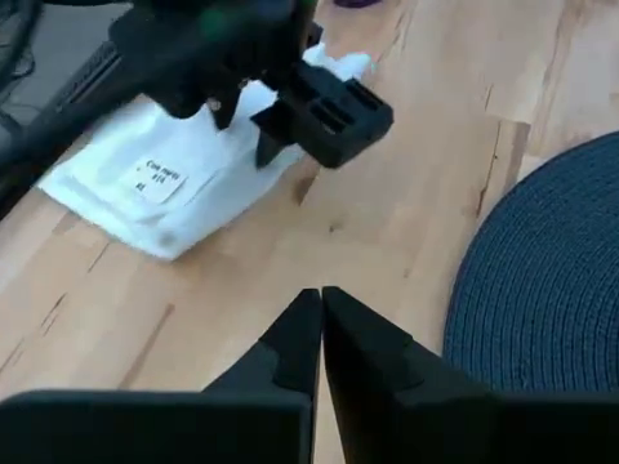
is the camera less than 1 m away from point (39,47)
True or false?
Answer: False.
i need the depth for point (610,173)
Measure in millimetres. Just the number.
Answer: 283
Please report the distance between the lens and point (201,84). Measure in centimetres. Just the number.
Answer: 19.8
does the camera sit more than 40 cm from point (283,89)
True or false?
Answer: False.
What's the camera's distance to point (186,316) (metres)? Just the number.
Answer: 0.262
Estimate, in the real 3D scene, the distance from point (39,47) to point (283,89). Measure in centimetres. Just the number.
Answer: 235.9
